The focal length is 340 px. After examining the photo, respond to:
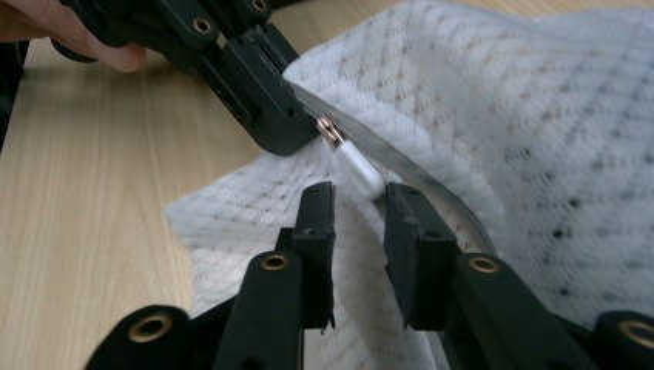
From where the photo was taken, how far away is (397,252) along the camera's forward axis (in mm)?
82

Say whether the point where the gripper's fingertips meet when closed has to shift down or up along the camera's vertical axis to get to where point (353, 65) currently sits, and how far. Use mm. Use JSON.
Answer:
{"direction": "up", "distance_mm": 48}

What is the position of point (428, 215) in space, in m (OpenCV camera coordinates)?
(0.024, 0.007, 0.078)

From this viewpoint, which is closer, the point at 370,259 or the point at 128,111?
the point at 370,259

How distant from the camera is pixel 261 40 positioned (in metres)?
0.116

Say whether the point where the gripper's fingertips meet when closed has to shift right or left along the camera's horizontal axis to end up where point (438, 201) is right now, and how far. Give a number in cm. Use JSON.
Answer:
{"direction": "right", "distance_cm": 2.6}

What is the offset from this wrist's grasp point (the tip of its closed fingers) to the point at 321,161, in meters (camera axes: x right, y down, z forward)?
(-0.011, -0.016, 0.024)

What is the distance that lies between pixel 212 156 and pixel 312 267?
0.111 meters

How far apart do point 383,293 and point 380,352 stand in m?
0.015

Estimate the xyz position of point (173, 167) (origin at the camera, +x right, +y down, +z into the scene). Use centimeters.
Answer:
(-7.4, -0.9, 16.3)

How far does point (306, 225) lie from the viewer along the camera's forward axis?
0.076m

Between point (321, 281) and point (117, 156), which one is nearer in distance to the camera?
point (321, 281)

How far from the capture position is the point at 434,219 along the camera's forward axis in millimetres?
76

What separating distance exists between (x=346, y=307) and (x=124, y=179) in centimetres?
12.9

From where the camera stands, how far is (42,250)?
0.146m

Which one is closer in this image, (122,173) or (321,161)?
(321,161)

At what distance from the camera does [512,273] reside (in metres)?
0.063

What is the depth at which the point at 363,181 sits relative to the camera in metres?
0.101

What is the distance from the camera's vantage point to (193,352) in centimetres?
5.5

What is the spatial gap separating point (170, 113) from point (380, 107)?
4.92 inches

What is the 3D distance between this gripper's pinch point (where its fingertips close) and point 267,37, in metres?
0.065

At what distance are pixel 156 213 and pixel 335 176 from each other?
0.085 m

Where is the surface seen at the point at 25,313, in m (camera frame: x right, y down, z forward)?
(-0.118, 0.051, 0.131)

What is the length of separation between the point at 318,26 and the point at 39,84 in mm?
185

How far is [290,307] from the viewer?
0.054 meters

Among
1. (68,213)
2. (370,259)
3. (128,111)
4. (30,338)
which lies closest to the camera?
(370,259)

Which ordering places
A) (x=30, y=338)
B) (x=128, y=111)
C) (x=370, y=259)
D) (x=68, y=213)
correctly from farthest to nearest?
1. (x=128, y=111)
2. (x=68, y=213)
3. (x=30, y=338)
4. (x=370, y=259)
